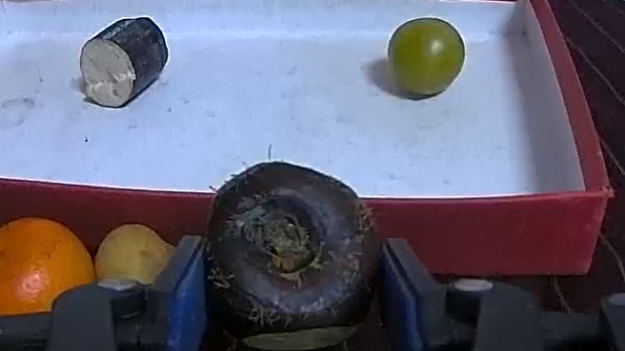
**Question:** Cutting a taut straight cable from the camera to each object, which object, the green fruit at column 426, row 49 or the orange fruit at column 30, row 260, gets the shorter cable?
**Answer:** The orange fruit.

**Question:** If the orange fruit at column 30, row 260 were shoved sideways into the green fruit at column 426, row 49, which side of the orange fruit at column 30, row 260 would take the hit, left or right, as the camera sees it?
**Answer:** Right.

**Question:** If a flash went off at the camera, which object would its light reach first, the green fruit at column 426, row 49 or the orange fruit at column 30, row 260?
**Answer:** The orange fruit.

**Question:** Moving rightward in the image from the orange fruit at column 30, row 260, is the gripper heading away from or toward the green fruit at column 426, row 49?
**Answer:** Toward.

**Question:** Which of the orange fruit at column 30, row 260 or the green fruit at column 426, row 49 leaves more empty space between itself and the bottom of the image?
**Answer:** The green fruit.

